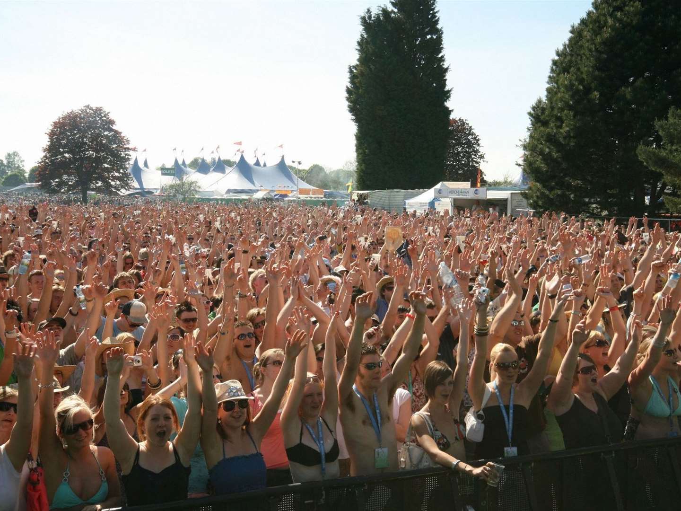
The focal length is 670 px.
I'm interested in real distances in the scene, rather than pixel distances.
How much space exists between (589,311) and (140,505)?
14.4 feet

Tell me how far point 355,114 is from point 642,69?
95.0 feet

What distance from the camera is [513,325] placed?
5830 millimetres

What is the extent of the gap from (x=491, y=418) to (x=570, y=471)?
0.55m

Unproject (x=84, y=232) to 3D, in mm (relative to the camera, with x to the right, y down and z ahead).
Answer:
(-6067, -544, 15864)

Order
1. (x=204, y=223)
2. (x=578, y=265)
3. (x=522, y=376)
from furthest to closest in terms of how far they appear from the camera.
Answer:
(x=204, y=223) > (x=578, y=265) > (x=522, y=376)

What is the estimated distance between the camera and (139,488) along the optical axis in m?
3.31

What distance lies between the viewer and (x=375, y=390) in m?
4.09

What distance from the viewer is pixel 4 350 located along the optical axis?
15.3ft

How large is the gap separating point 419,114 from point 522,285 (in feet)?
149

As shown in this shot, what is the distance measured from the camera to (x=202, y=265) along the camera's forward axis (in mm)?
8756

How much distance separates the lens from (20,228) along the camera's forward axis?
14.2 meters

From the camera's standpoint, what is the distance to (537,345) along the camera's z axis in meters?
5.05

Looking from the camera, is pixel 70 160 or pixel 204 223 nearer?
pixel 204 223

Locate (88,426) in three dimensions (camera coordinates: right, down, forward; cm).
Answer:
(-129, 87, 341)

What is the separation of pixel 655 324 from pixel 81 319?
17.2 ft

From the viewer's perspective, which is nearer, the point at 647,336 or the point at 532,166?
the point at 647,336

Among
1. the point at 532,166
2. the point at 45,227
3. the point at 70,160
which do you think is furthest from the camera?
the point at 70,160

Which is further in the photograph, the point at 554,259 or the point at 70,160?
the point at 70,160

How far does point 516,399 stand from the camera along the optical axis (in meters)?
4.24

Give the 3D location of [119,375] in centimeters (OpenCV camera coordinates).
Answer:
(-112, 61, 340)

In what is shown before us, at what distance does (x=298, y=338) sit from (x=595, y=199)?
28.4 meters

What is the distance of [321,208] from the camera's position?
97.1 ft
